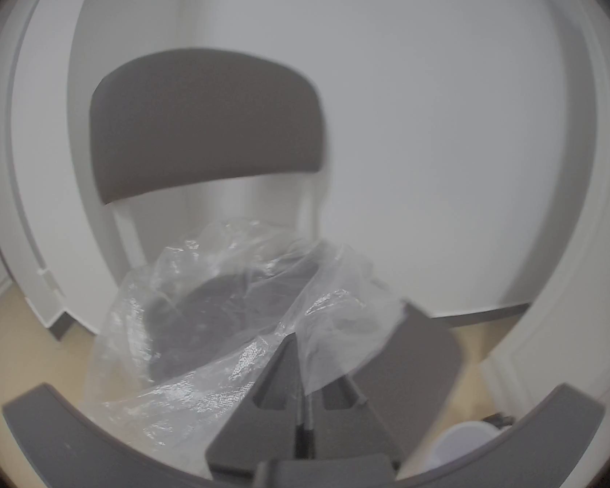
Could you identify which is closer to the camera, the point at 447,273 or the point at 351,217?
the point at 351,217

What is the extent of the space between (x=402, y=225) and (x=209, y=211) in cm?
51.3

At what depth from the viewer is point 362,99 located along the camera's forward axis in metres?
0.325

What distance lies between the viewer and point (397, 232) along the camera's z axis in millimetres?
482

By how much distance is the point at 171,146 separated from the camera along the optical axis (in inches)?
7.63

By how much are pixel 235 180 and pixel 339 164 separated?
24.8cm

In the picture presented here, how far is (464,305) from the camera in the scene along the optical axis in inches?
24.77

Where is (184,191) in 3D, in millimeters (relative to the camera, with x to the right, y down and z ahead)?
(-323, -139, 439)

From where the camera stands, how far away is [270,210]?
0.453 metres

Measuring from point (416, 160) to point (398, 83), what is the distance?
0.178 meters

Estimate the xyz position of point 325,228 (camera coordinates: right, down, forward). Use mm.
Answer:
(52, -39, 491)

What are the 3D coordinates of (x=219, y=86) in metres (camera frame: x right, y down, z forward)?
(-0.119, -0.221, 0.201)

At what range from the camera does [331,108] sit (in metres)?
0.340

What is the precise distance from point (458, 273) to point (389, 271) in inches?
10.82

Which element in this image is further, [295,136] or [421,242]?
[421,242]

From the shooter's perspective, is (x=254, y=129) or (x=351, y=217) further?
(x=351, y=217)

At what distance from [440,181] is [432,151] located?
3.12 inches

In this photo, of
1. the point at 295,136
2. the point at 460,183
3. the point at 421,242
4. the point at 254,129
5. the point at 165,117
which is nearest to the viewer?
the point at 165,117

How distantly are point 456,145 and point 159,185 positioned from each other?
60.2 centimetres

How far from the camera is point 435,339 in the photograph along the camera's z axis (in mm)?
216

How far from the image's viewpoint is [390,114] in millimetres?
335

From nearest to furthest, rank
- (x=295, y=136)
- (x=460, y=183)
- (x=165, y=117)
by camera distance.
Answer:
(x=165, y=117)
(x=295, y=136)
(x=460, y=183)

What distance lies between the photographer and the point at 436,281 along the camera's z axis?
0.565 m
